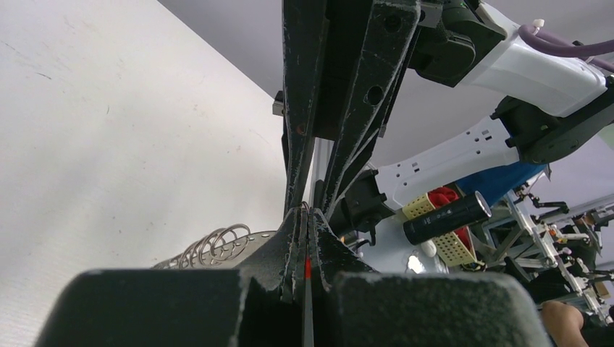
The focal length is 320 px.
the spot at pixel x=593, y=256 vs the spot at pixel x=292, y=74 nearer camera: The spot at pixel x=292, y=74.
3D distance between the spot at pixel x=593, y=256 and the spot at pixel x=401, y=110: 3467 millimeters.
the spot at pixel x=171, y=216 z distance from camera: 385 millimeters.
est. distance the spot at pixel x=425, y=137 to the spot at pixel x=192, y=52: 586 millimeters.
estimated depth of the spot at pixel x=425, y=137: 820 millimeters.
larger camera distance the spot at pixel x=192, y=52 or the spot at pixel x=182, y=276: The spot at pixel x=192, y=52.
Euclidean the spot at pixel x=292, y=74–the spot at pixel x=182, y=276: 139 millimeters.
